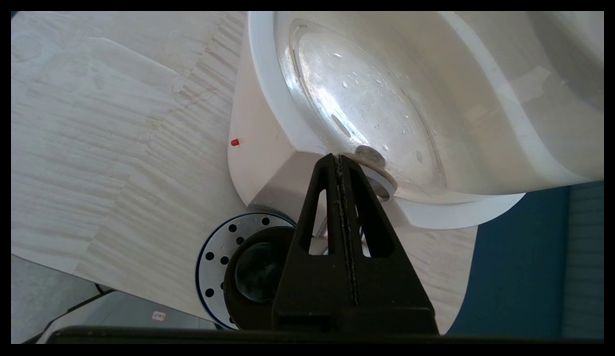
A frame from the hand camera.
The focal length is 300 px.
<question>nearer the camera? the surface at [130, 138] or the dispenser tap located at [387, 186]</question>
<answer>dispenser tap located at [387, 186]</answer>
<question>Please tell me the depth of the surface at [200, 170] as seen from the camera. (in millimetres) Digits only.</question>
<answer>344</answer>
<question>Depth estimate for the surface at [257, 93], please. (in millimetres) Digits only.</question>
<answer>136</answer>
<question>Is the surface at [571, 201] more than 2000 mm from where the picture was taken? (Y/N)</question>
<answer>N</answer>
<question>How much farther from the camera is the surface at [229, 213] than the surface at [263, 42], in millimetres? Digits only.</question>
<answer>202</answer>
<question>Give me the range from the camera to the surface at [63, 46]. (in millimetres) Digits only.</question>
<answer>329</answer>
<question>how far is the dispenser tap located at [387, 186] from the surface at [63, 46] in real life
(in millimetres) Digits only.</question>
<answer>397</answer>
